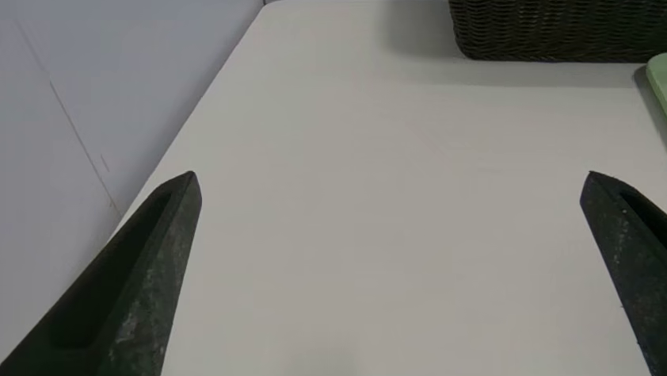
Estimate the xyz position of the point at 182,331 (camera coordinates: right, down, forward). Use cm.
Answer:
(-9.2, 8.9, 31.5)

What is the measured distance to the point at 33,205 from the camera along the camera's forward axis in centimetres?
32.5

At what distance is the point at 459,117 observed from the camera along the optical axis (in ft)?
1.475

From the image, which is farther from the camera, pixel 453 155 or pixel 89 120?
pixel 453 155

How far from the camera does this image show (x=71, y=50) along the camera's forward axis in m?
0.351

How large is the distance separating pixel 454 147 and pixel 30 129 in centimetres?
30.4

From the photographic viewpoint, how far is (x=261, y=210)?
0.389 meters

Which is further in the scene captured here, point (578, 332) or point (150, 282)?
point (578, 332)

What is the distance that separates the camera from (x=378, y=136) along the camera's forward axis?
1.448 ft

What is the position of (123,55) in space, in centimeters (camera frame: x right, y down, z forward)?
(-16.4, -10.3, 40.6)

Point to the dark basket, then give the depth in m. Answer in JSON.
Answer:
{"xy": [600, 14], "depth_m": 0.455}

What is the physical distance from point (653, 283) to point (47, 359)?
0.100 metres

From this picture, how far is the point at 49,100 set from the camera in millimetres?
334

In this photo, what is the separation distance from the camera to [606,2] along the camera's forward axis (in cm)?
44.4

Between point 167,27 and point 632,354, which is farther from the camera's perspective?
point 167,27

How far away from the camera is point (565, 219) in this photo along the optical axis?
352 millimetres

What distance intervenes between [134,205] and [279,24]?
0.317 metres

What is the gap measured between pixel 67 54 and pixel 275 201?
173 millimetres
